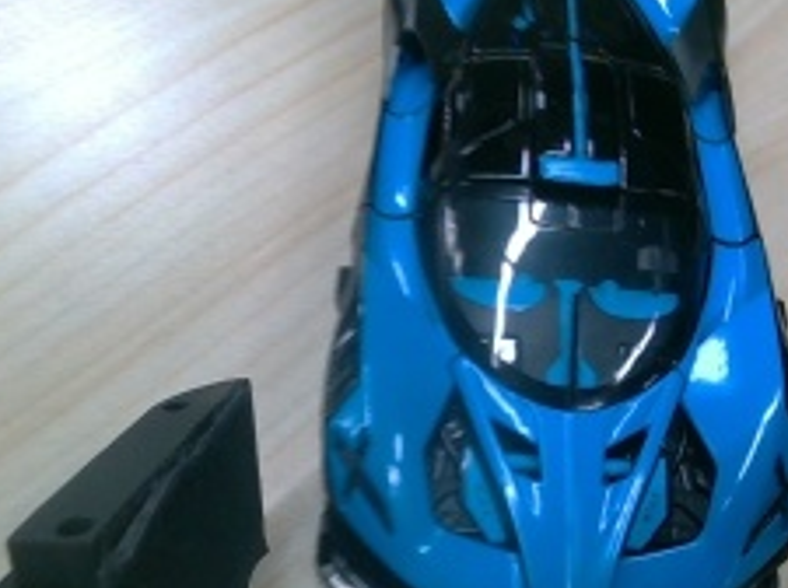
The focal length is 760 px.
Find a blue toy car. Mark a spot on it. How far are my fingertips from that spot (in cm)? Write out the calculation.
Where the fingertips would meet: at (535, 425), depth ≈ 11.4 cm
Blue toy car: at (569, 418), depth ≈ 9.8 cm
Forward = object depth - fingertip depth = 9.8 - 11.4 = -1.6 cm
Right of the fingertips ≈ 0.3 cm
Down from the fingertips ≈ -0.2 cm
Straight-line distance = √(forward² + right² + down²) = √((-1.6)² + 0.3² + (-0.2)²) = 1.6 cm
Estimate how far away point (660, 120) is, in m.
0.102
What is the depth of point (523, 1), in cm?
10.7
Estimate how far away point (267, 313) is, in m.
0.133
